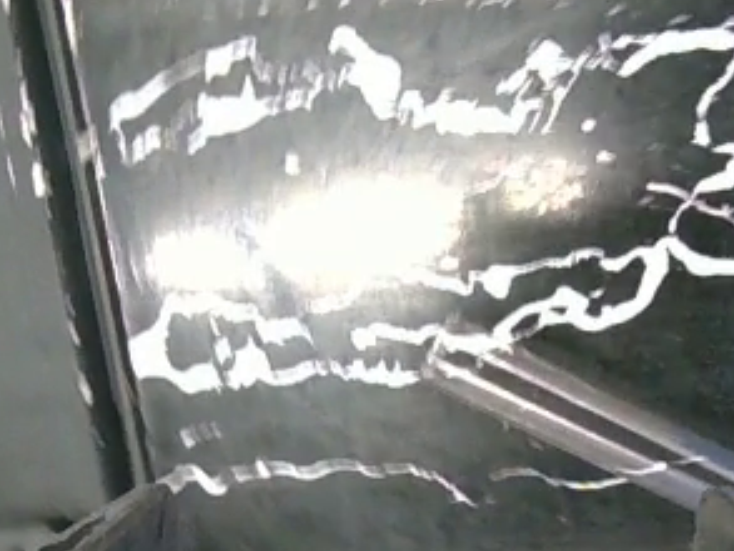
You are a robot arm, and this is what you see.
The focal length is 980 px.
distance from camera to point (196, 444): 27 centimetres
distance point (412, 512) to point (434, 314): 5 centimetres
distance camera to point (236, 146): 26 centimetres
